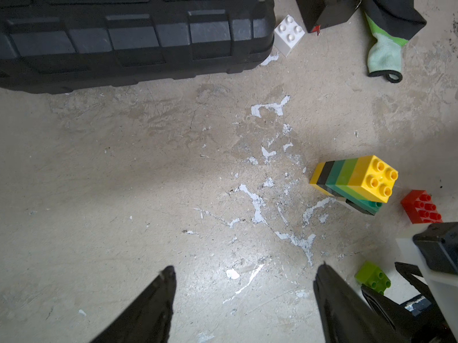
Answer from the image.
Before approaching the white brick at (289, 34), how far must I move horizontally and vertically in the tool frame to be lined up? 5.2 centimeters right, 12.1 centimeters up
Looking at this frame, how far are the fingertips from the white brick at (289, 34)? 27.1 centimeters
